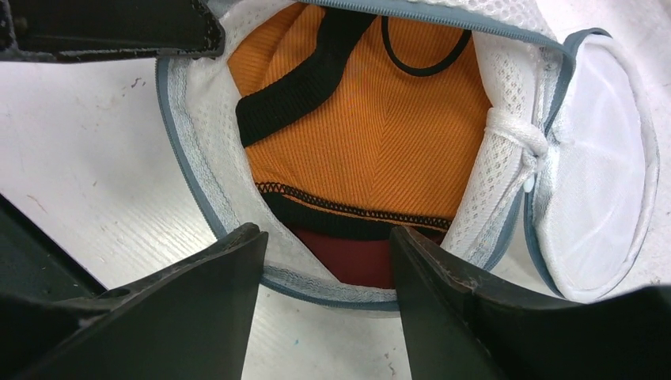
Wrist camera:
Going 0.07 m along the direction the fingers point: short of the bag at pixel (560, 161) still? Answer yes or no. No.
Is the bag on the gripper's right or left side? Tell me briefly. Right, judging by the image.
